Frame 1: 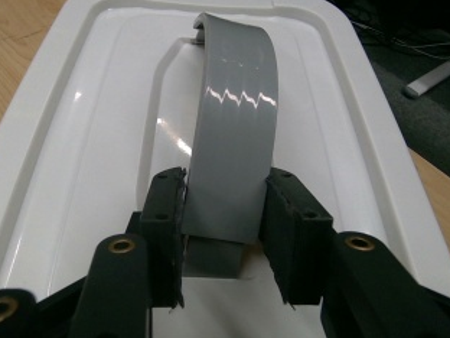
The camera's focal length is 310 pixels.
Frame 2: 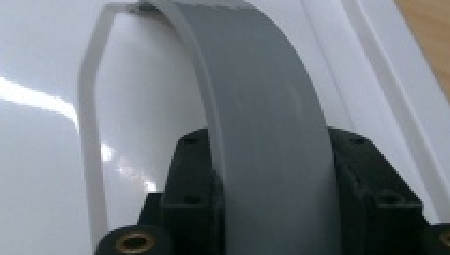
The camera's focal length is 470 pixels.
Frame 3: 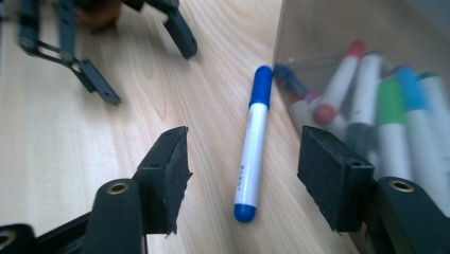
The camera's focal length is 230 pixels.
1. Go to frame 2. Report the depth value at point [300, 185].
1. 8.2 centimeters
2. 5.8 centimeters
1
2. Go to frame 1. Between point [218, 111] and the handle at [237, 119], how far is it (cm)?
0.6 centimeters.
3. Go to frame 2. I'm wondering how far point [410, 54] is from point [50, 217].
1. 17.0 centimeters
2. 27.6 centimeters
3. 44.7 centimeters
1
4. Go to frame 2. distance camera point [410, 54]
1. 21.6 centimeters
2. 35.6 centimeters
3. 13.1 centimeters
1
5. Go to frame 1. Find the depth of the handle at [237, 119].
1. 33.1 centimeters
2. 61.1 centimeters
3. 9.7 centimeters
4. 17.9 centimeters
3
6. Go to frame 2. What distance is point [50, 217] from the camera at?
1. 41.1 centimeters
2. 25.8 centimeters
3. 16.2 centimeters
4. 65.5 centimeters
3
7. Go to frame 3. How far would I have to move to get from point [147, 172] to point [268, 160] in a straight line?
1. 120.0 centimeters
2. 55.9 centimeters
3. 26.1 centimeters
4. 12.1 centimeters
4
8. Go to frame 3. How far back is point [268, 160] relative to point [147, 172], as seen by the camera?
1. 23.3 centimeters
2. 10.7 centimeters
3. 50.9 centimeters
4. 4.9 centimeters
2
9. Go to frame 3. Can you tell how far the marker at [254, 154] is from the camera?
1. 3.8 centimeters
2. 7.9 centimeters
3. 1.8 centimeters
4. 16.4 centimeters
4
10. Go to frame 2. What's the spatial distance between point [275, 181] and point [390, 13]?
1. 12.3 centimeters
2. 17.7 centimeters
2
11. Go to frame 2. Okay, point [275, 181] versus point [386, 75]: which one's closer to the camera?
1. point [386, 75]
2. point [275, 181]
2
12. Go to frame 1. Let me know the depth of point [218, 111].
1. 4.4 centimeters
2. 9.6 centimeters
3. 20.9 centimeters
2
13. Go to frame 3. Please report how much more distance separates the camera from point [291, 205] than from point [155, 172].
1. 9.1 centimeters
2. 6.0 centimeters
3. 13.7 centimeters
1
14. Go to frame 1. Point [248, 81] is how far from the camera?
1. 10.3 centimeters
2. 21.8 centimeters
1
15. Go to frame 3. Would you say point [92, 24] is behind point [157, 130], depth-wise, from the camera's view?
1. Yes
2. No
1
